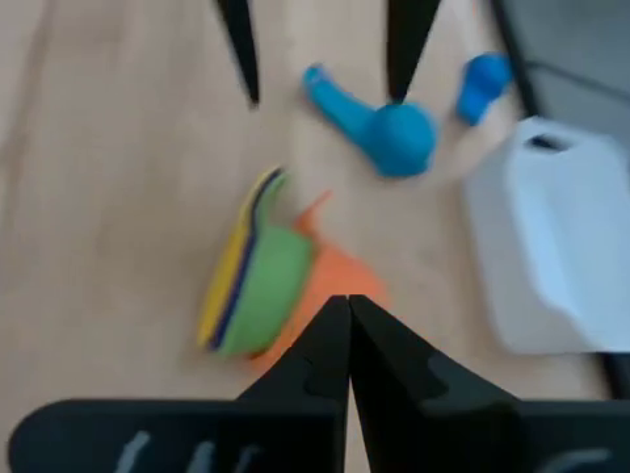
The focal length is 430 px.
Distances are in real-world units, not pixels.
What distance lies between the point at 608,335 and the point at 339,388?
0.422 metres

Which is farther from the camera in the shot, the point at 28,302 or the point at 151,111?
the point at 151,111

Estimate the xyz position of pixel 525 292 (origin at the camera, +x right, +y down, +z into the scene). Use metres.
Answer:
(0.165, 0.044, 0.335)

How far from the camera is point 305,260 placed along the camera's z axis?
23.2cm

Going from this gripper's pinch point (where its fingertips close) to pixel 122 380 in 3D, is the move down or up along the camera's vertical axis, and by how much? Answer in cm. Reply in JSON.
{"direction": "down", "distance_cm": 6.3}

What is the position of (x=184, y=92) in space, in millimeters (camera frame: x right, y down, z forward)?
(-101, -111, 326)

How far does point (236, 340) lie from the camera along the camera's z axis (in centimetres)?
22.1

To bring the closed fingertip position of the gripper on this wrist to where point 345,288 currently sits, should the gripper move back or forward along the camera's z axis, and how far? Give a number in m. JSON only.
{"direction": "forward", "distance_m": 0.126}

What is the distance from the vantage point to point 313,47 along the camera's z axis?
405mm

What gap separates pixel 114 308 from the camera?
0.250 meters

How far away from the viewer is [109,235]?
26.4 cm

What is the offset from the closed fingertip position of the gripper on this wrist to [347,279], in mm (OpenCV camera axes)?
(10, 5, 131)

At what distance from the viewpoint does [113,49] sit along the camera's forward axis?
0.314 m

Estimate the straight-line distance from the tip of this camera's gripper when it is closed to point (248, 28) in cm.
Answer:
10.8

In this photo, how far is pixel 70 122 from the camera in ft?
0.919

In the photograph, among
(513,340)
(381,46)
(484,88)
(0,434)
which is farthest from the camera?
(484,88)

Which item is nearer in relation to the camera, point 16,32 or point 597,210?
point 16,32

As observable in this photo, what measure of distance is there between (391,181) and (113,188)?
229 mm

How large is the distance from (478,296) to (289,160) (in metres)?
0.202

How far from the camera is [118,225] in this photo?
26.9cm

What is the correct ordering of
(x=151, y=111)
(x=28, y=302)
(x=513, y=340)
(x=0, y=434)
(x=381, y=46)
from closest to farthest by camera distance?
(x=0, y=434) < (x=28, y=302) < (x=151, y=111) < (x=513, y=340) < (x=381, y=46)

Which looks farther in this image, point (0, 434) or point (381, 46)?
point (381, 46)

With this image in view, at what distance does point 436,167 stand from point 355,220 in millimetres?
119

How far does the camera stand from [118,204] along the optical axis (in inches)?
10.79

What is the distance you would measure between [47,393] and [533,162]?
1.436ft

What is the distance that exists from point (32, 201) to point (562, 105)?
2.665m

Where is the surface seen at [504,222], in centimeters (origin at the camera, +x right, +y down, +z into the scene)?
(15.8, -1.1, 35.9)
